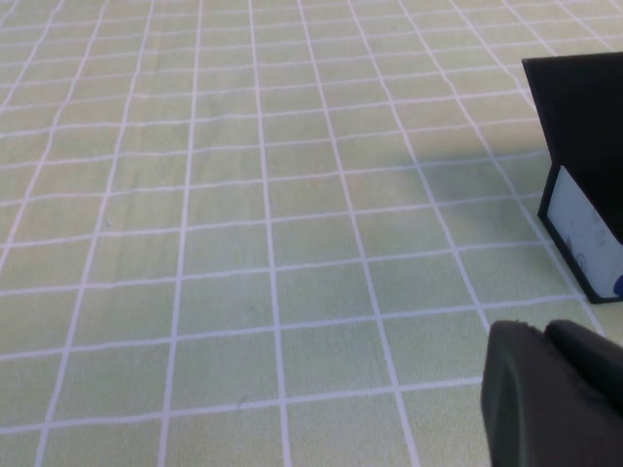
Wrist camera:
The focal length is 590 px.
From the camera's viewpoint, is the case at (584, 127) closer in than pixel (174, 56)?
yes
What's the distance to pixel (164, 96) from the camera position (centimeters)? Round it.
46 centimeters
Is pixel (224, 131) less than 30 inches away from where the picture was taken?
yes
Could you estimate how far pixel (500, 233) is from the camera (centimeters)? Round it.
33 centimeters
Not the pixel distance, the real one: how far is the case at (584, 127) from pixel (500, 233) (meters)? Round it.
0.07 meters
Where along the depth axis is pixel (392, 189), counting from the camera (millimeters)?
360 millimeters
